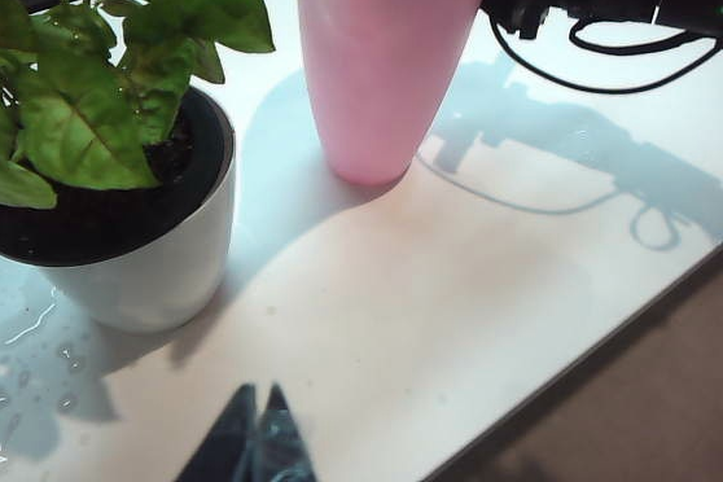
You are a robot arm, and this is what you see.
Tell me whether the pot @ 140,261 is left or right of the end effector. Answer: Left.
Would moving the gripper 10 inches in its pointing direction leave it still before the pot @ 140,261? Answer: No.
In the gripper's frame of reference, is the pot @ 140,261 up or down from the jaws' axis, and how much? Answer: 3.8 inches down.
